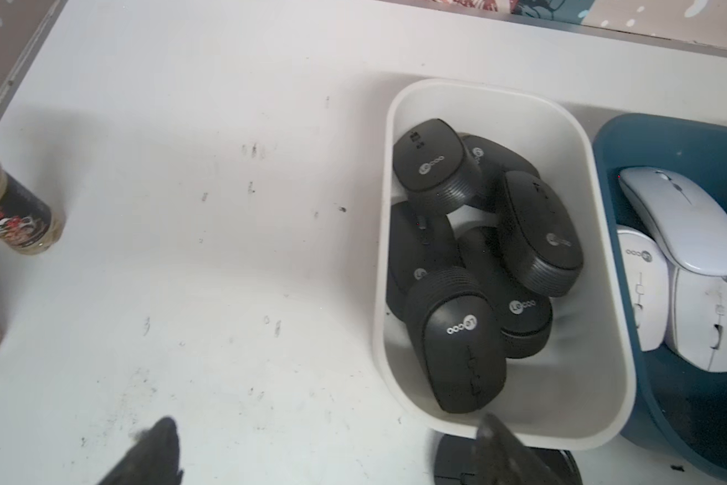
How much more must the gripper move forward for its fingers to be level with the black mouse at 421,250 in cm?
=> 18.3
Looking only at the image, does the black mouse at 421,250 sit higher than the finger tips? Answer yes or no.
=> yes
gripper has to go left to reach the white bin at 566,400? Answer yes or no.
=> no
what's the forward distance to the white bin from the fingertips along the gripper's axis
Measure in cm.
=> 11.5
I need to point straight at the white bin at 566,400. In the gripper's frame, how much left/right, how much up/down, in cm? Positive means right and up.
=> (16.7, -13.2)
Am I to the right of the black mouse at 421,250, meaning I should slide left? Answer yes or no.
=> no
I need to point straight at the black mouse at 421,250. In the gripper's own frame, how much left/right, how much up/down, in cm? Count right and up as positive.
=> (7.4, -6.0)
